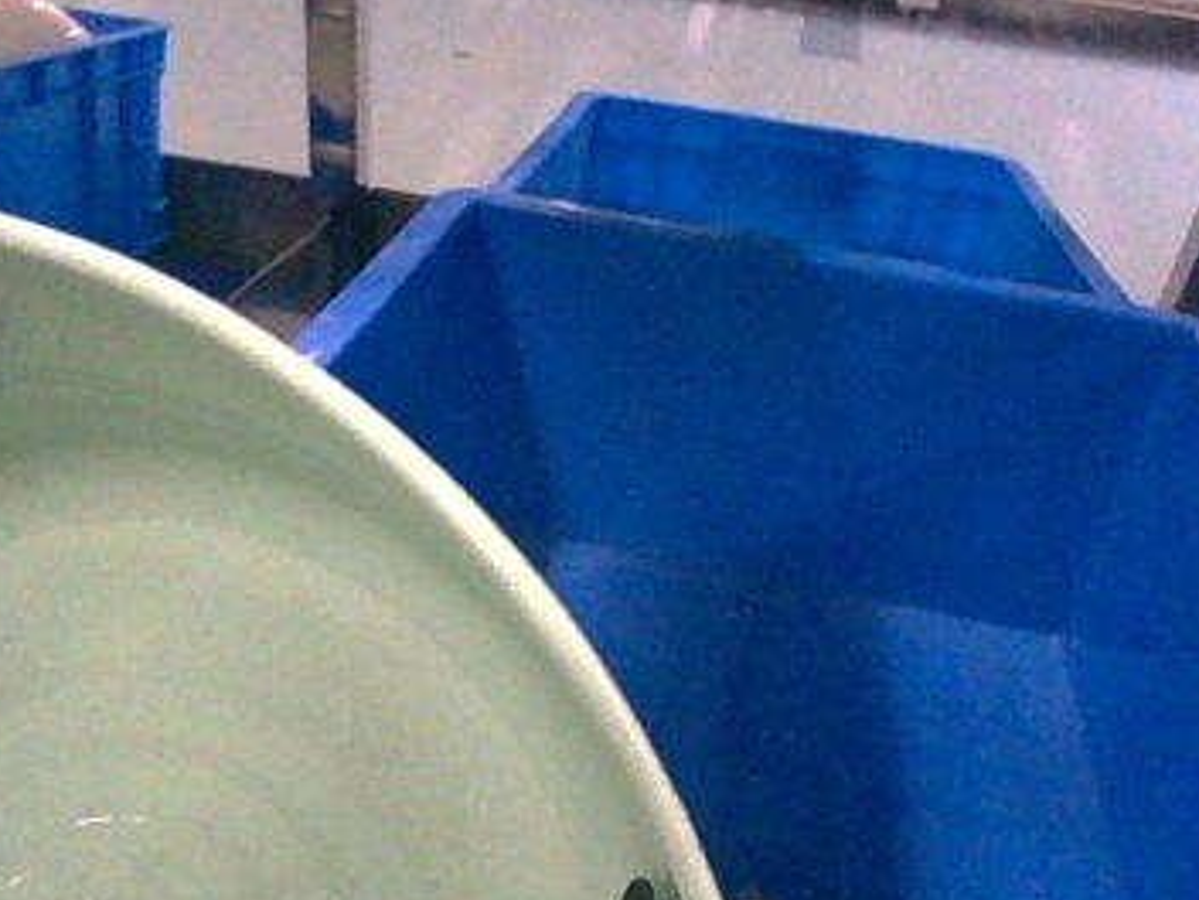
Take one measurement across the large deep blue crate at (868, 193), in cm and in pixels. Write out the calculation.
True size ≈ 33.3 cm
Endpoints: (541, 135), (1075, 231)
Size in pixels = √((1075 - 541)² + (231 - 135)²) = 543 px
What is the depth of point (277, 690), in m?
0.111
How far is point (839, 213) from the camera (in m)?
1.008
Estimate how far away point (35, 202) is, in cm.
88.1
